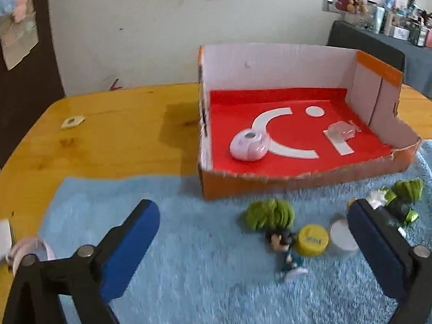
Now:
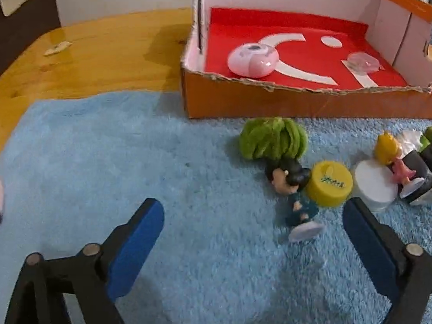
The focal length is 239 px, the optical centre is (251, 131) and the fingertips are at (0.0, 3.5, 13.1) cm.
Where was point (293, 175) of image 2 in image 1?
[284, 239]
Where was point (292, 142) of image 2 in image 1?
[282, 216]
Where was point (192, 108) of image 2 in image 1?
[208, 193]
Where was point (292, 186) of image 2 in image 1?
[285, 245]
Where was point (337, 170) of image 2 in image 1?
[316, 231]
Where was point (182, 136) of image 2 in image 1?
[203, 214]
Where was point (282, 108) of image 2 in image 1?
[275, 187]
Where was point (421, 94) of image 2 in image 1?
[386, 160]
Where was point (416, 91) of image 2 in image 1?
[380, 160]
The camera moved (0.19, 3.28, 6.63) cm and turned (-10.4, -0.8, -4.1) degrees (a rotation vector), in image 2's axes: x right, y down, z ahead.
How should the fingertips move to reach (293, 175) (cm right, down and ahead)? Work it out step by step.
In image 1: (284, 239)
Lens distortion: too large to triangulate
Depth by eye ≈ 14.1 cm
Right of the camera = (x − centre x) × depth ÷ focal length = (293 − 251) × 14.1 ÷ 239 = 2.5 cm
Down from the camera = (y − centre y) × depth ÷ focal length = (175 − 131) × 14.1 ÷ 239 = 2.6 cm
From the fingertips = (right, down, depth) − fingertips = (2.5, 2.6, 14.1) − (0.0, 3.5, 13.1) = (2.5, -0.9, 1.0) cm
Between the fingers? maybe
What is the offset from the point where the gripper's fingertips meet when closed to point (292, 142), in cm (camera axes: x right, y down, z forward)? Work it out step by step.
In image 1: (282, 216)
Lens distortion: too large to triangulate
Depth by eye ≈ 14.8 cm
Right of the camera = (x − centre x) × depth ÷ focal length = (292 − 251) × 14.8 ÷ 239 = 2.5 cm
Down from the camera = (y − centre y) × depth ÷ focal length = (142 − 131) × 14.8 ÷ 239 = 0.7 cm
From the fingertips = (right, down, depth) − fingertips = (2.5, 0.7, 14.8) − (0.0, 3.5, 13.1) = (2.5, -2.8, 1.7) cm
Between the fingers? no
